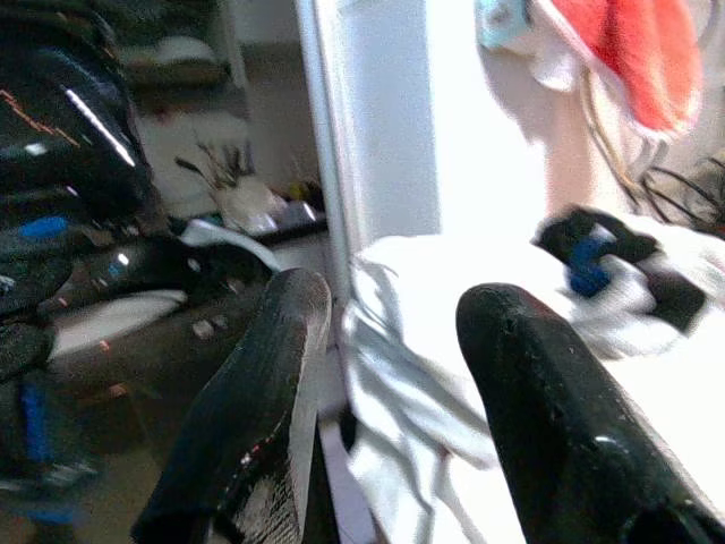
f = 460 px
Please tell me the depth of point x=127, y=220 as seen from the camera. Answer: approx. 74.0 centimetres
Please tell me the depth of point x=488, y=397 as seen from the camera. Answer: approx. 8.8 centimetres
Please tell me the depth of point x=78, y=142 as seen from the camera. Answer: approx. 66.9 centimetres
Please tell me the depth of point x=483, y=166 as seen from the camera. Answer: approx. 42.7 centimetres
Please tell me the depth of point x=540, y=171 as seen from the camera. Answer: approx. 47.7 centimetres
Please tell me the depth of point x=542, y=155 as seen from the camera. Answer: approx. 47.4 centimetres
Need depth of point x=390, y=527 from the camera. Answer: approx. 27.3 centimetres
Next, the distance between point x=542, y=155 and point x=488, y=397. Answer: approx. 44.2 centimetres
